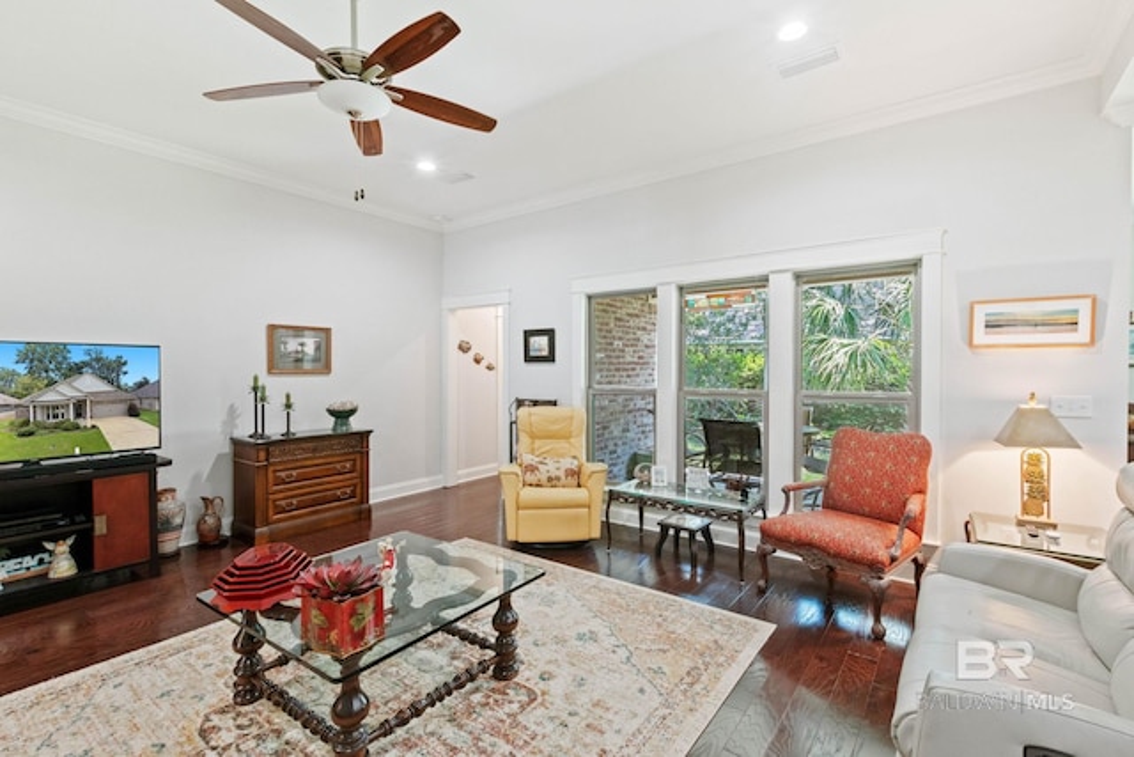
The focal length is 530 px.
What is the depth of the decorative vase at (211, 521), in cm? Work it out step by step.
Edges: (210, 496), (209, 546)
True span ≈ 39.5 cm
Span in the image = sqrt((210 - 209)^2 + (546 - 496)^2) = 50 px
Distance = focal length * true span / span in the image = 530 * 39.5 / 50 = 418.7 cm
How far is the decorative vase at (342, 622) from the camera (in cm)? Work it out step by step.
Edges: (300, 621), (385, 621)
True span ≈ 28.2 cm
Span in the image = 385 - 300 = 85 px
Distance = focal length * true span / span in the image = 530 * 28.2 / 85 = 175.8 cm
